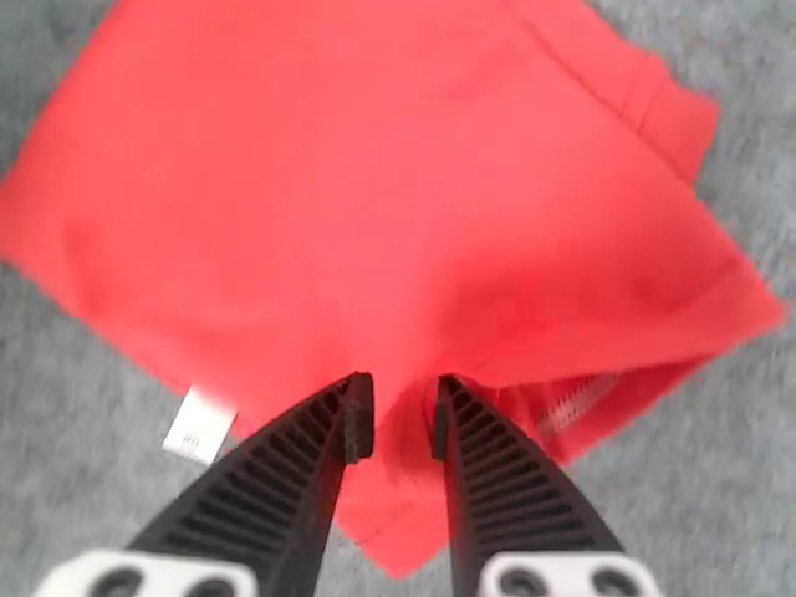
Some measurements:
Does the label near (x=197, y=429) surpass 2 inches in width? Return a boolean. false
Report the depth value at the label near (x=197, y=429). roughly 7.1 inches
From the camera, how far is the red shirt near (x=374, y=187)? roughly 6.7 inches
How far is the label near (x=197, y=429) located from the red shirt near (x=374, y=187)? roughly 3.8 inches
